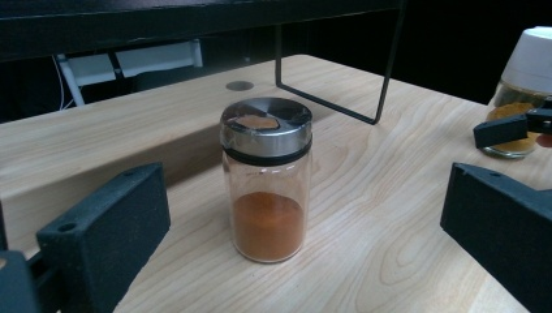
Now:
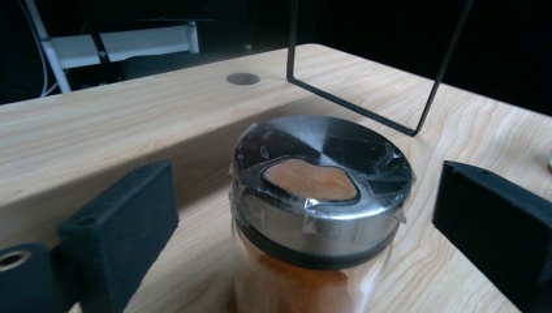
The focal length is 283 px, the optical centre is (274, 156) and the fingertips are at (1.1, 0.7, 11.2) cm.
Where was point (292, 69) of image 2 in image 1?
[280, 76]
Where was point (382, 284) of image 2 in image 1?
[331, 216]
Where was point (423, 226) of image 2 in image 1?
[368, 183]
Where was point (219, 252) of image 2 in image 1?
[219, 200]
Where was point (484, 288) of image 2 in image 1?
[402, 218]
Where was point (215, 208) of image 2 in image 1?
[216, 175]
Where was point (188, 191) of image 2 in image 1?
[196, 165]
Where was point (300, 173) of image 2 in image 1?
[253, 120]
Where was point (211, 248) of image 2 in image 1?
[214, 198]
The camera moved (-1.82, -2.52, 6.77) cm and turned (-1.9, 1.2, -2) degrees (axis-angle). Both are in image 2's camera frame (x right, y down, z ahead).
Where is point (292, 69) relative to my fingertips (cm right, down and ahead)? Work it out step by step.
Same point in image 1: (280, 76)
Lens distortion: small
Without the rotation = (280, 76) rotated by (1.9, -1.2, 2) degrees = (277, 66)
Disparity in x = 277 - 292 = -15 px
Pixels from centre = 277 - 274 = 3 px
Depth = (focal length × move right - pixels from centre × move ahead) / disparity = (283 × (-1.82) - 3 × 6.77) / (-15) = (-515.06 - 20.31) / (-15) = -535.37 / (-15) = 35.7 cm
Right of the camera = (x - centre x) × depth / focal length = (292 - 274) × 35.7 / 283 = 2.3 cm
Down from the camera = (y - centre y) × depth / focal length = (69 - 156) × 35.7 / 283 = -11.0 cm
From the fingertips = (right, down, depth) - fingertips = (2.3, -11.0, 35.7) - (1.1, 0.7, 11.2) = (1.2, -11.7, 24.5) cm
Between the fingers? no
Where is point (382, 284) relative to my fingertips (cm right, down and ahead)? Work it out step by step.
Same point in image 1: (331, 216)
Lens distortion: small
Without the rotation = (331, 216) rotated by (1.9, -1.2, 2) degrees = (323, 208)
Disparity in y = 208 - 284 = -76 px
Pixels from centre = 208 - 156 = 52 px
Depth = (focal length × move down - pixels from centre × move ahead) / disparity = (283 × (-2.52) - 52 × 6.77) / (-76) = (-713.16 - 352.04) / (-76) = -1065.2 / (-76) = 14.0 cm
Right of the camera = (x - centre x) × depth / focal length = (382 - 274) × 14.0 / 283 = 5.3 cm
Down from the camera = (y - centre y) × depth / focal length = (284 - 156) × 14.0 / 283 = 6.3 cm
From the fingertips = (right, down, depth) - fingertips = (5.3, 6.3, 14.0) - (1.1, 0.7, 11.2) = (4.2, 5.6, 2.8) cm
Between the fingers? no
